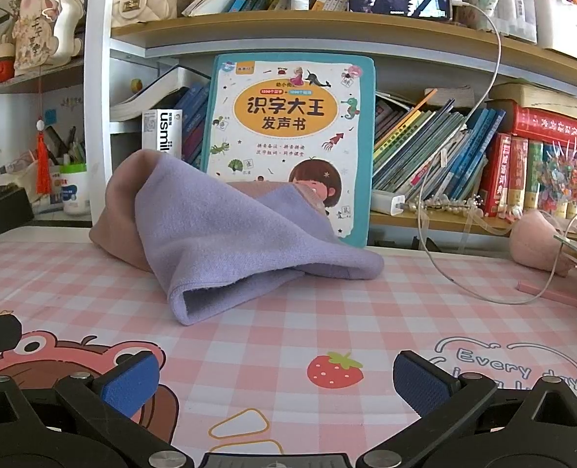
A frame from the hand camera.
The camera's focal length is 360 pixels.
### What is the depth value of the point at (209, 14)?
456 millimeters

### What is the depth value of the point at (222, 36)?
536 millimeters

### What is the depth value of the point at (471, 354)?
248 millimeters

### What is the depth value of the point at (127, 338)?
255 millimeters

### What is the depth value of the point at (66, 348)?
233 millimeters

